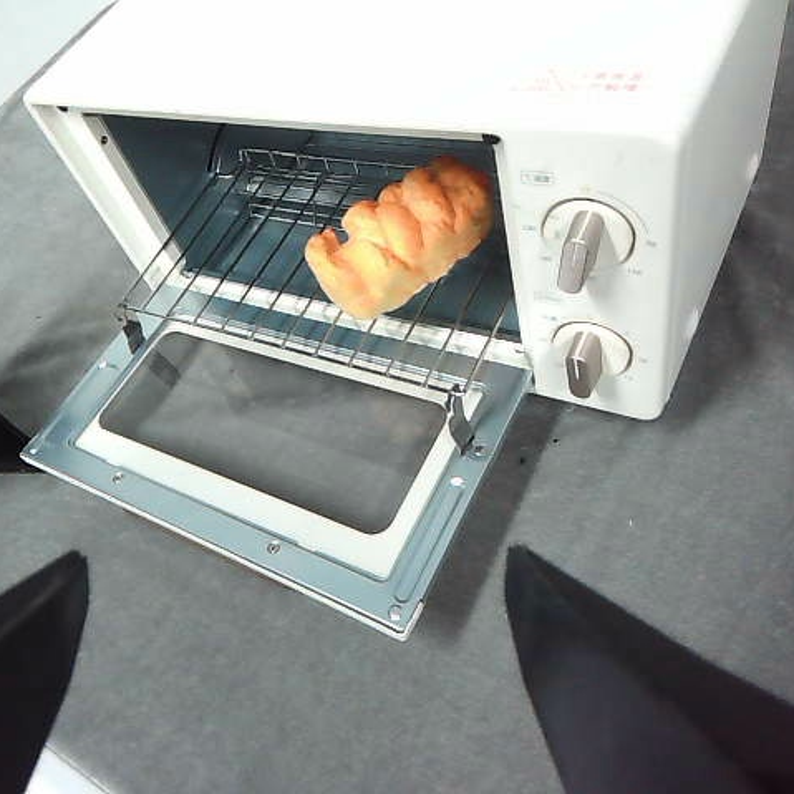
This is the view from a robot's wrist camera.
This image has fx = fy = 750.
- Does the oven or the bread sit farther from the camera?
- The oven, by depth.
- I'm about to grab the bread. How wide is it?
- I'd put it at 5.3 centimetres.
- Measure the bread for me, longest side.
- around 10.3 centimetres
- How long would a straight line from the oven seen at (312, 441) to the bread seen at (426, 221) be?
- The distance is about 16.3 centimetres.
